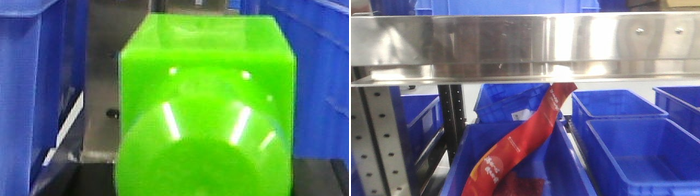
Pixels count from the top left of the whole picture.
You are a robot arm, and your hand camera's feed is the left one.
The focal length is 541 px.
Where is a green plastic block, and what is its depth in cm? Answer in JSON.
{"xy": [207, 101], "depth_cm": 8.9}
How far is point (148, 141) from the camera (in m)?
0.085
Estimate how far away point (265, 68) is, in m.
0.100
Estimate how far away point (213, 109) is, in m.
0.088
